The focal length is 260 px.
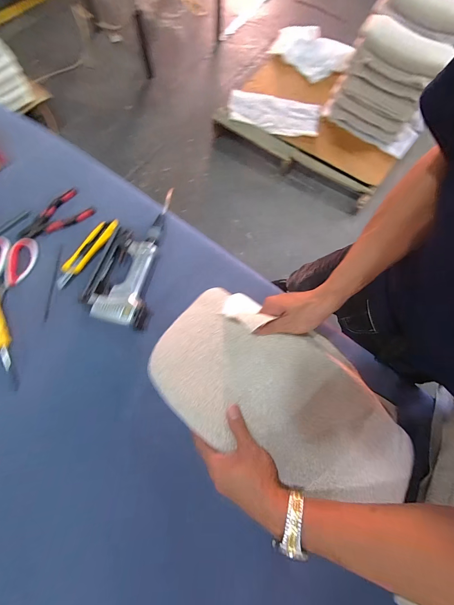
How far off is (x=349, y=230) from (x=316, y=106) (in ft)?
2.55

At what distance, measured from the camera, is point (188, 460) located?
28.55 inches

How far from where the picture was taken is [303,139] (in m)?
1.49

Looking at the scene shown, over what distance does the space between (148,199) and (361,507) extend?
66.3cm

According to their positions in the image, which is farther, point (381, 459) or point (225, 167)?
point (225, 167)

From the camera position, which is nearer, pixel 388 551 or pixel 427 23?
pixel 388 551

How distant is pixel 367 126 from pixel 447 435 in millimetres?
1569

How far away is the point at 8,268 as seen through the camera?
52.1cm

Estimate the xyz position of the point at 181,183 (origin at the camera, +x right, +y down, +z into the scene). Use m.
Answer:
(-0.268, -0.699, 1.528)

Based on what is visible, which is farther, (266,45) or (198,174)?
(266,45)

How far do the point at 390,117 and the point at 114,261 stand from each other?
1637 mm

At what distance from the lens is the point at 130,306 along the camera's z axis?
1.594 feet

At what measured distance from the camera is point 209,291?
0.47 metres

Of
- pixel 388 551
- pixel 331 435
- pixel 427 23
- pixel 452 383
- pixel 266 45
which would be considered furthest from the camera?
pixel 266 45

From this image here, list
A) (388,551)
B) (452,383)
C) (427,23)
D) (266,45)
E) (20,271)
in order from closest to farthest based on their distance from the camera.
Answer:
(388,551) < (452,383) < (20,271) < (427,23) < (266,45)

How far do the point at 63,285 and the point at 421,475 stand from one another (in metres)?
0.73

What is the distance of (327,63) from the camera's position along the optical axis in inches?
65.20

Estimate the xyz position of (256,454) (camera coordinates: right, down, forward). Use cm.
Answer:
(3.7, 19.1, 33.0)

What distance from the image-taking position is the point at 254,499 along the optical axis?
1.007ft

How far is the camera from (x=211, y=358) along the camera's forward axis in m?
0.39

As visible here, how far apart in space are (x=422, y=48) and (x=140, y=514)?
2.06m

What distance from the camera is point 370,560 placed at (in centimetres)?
25.7

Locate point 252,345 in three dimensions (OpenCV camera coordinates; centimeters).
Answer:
(3.9, 6.4, 39.3)
